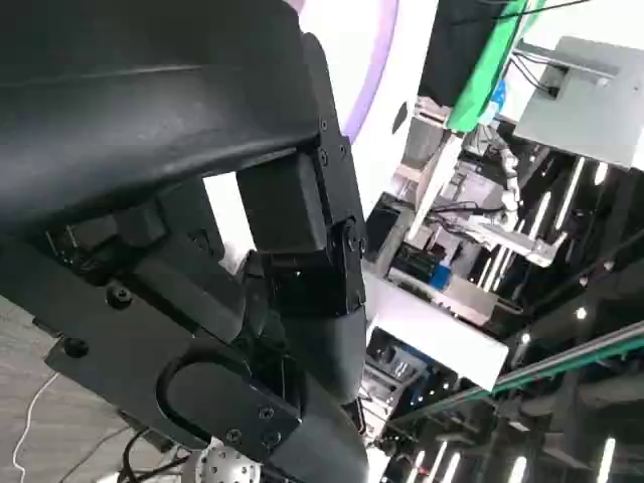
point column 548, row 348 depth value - 4.6 m
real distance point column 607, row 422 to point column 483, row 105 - 3.7 m
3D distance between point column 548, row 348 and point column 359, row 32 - 5.2 m
